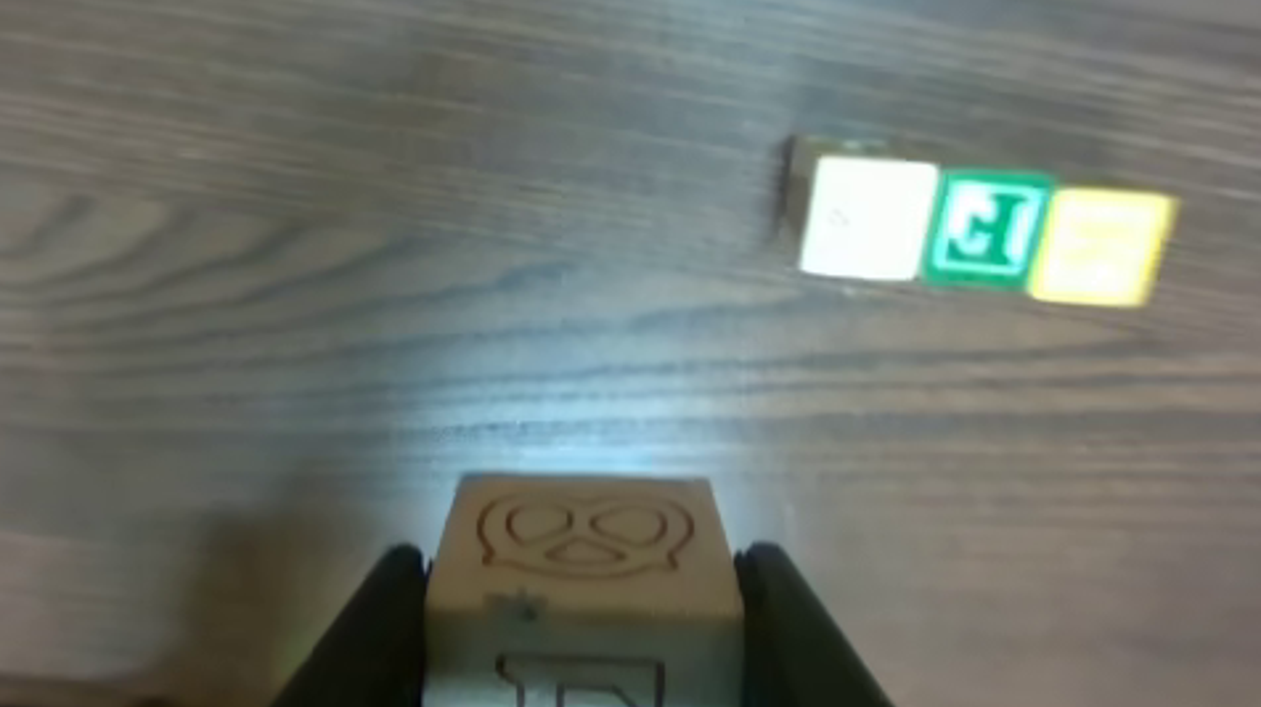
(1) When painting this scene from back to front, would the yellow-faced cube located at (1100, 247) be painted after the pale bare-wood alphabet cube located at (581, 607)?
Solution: no
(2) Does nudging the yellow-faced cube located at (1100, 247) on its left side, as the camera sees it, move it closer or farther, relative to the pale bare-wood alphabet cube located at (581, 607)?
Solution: farther
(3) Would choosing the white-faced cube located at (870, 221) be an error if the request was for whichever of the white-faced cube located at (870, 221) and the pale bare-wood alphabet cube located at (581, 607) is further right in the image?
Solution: no
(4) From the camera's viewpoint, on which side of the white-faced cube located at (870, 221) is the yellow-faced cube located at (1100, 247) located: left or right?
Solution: right
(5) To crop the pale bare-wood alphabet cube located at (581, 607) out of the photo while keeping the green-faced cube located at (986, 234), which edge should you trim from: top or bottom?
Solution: bottom
